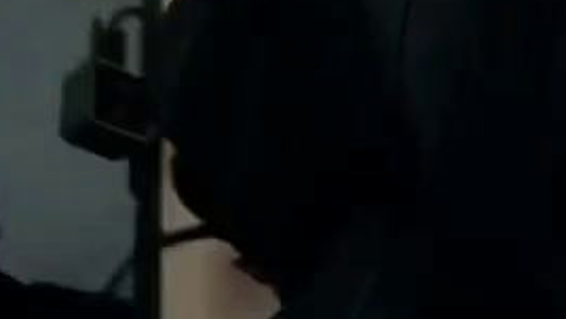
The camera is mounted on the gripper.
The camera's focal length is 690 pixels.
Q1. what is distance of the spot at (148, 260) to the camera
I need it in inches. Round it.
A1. Approximately 16 in

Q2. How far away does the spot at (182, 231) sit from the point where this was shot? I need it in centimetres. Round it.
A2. Approximately 39 cm

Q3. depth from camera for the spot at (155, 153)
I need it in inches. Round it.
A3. Approximately 16 in

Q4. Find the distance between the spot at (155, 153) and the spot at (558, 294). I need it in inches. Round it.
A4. Approximately 14 in

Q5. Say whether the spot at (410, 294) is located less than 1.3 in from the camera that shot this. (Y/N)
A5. N

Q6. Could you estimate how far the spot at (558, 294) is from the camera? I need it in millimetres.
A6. Approximately 64 mm

